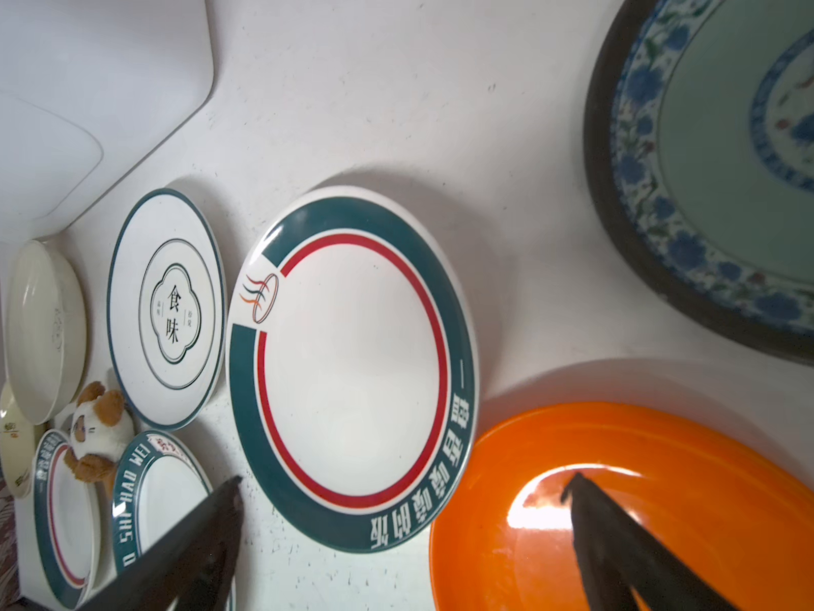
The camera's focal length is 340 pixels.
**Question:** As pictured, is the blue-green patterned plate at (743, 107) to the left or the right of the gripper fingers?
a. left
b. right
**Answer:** b

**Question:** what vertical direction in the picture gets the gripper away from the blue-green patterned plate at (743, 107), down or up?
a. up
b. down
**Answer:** b

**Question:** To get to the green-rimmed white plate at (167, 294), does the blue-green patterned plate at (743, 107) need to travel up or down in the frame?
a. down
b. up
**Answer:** a

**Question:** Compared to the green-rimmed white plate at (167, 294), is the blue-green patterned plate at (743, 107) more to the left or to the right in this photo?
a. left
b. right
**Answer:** b

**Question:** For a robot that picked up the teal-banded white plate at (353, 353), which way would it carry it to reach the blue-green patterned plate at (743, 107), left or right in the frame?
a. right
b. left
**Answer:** a

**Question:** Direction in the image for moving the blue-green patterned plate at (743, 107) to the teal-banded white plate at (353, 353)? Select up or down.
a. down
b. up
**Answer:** a

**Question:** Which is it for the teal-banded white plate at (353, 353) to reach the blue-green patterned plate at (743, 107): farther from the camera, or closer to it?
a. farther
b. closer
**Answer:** b

